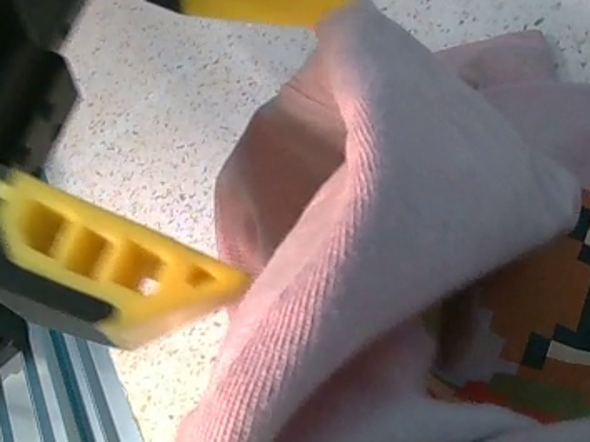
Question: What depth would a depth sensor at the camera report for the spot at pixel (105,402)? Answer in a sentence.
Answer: Its depth is about 36.0 cm.

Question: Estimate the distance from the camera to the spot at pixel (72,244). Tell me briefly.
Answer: Estimated at 14.1 cm.

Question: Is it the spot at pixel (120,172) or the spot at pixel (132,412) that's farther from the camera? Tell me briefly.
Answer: The spot at pixel (120,172), I'd say.

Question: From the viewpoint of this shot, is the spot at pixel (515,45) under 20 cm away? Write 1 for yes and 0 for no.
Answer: 0

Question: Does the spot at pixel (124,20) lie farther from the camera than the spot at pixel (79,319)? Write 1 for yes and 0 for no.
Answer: 1

